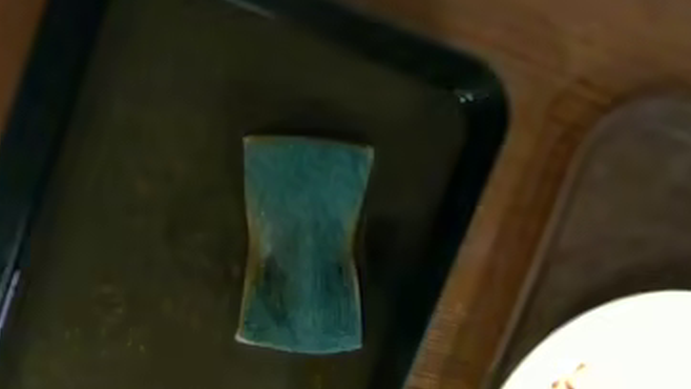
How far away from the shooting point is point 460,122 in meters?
0.29

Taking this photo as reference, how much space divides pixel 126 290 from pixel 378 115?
143 mm

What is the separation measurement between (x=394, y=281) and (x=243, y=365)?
8.2cm

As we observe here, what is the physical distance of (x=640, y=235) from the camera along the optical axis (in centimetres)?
29.7

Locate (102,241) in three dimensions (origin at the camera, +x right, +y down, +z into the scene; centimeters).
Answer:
(-11.2, 2.2, 28.9)

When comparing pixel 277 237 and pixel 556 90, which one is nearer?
pixel 277 237

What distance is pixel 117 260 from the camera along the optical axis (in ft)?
0.95

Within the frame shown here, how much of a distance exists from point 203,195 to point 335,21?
0.321 ft

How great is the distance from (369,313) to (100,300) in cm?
12.6

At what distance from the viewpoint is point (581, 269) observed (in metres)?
0.30

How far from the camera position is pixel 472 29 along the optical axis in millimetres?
294

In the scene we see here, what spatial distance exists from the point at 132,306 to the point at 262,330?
68 millimetres

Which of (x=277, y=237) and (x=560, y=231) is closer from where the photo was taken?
(x=277, y=237)

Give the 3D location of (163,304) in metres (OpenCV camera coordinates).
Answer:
(-0.085, 0.052, 0.290)

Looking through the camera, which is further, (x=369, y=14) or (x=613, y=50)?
(x=613, y=50)

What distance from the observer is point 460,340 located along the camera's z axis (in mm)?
297

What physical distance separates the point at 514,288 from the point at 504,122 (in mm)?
85

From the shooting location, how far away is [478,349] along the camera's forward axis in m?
0.30

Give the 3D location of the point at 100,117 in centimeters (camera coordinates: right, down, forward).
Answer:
(-11.0, -3.4, 28.7)

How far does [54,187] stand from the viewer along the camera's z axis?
28.7 cm

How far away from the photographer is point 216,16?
28.9 centimetres
